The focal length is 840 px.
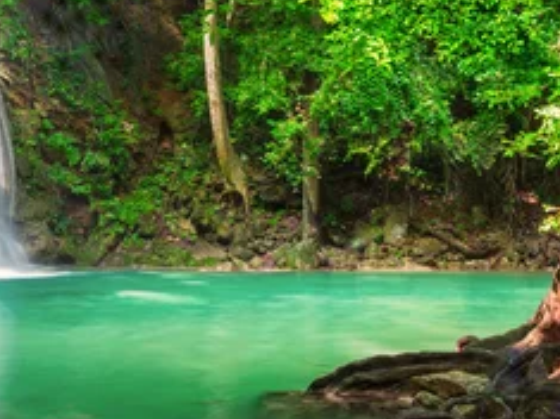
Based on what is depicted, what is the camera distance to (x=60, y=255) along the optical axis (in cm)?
2231

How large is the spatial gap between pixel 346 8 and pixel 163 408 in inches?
436

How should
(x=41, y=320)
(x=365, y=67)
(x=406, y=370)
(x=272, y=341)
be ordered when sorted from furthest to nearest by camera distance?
(x=365, y=67) > (x=41, y=320) > (x=272, y=341) > (x=406, y=370)

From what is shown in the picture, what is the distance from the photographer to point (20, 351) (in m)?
9.14

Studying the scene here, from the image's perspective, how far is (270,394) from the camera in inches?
268

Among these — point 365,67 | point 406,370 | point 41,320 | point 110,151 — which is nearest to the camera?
point 406,370

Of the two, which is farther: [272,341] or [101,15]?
[101,15]

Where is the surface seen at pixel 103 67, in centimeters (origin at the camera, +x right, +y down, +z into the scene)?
(-561, -451, 2622)

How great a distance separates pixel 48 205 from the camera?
75.1 feet

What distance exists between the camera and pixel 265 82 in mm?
22431

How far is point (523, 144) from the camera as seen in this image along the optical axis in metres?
19.9

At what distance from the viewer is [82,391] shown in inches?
278

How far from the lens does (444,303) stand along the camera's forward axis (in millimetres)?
14027

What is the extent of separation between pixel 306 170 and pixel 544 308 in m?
15.6

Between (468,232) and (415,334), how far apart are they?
13.0 m

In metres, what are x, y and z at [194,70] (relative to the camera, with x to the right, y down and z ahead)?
(-2.73, -4.43, 26.28)

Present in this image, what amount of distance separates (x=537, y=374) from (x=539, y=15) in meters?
14.9

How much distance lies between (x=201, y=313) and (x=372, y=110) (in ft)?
34.7

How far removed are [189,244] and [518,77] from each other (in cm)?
969

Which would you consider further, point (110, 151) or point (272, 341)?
point (110, 151)

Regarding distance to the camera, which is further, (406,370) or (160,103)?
(160,103)

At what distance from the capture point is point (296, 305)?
1378 cm

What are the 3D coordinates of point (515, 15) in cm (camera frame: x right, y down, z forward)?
(517, -428, 1842)
